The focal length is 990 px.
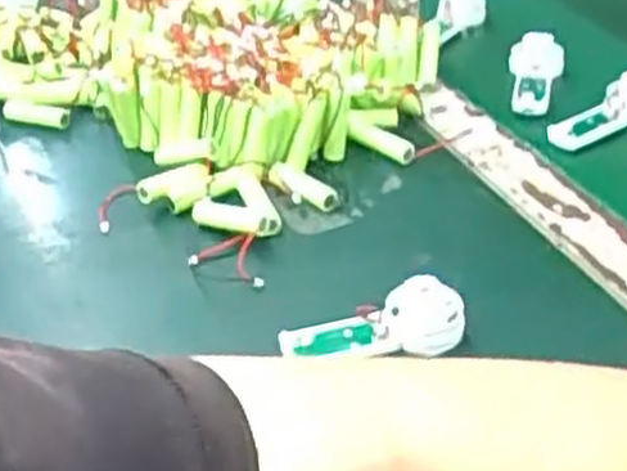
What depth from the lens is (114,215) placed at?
1.995 feet

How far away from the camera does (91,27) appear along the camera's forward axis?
795 mm

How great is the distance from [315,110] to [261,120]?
0.04 meters

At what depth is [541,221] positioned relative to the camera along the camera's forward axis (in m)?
0.60

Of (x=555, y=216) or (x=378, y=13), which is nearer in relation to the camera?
(x=555, y=216)

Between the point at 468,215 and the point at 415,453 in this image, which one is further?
the point at 468,215

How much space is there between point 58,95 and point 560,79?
379 millimetres

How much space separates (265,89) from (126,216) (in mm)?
124

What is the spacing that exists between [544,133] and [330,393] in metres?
0.45

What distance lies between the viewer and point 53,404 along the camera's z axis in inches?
8.62

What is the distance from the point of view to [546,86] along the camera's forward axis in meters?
0.73

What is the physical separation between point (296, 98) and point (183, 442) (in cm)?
42.6

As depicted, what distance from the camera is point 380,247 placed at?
589 millimetres

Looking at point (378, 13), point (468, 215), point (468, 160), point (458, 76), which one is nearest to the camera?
point (468, 215)

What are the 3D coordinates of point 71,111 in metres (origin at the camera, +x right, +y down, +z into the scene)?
(-0.176, -0.090, 0.714)

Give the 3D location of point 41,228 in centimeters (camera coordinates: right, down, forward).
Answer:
(-16.6, -0.4, 60.1)

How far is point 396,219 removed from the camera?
60.4cm

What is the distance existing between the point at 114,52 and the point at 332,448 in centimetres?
54.7

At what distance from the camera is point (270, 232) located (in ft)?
1.90

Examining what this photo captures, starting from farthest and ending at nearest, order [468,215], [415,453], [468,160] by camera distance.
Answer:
[468,160]
[468,215]
[415,453]

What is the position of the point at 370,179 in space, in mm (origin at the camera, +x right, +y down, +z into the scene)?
(37, -36, 640)

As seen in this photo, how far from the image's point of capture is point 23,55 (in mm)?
780
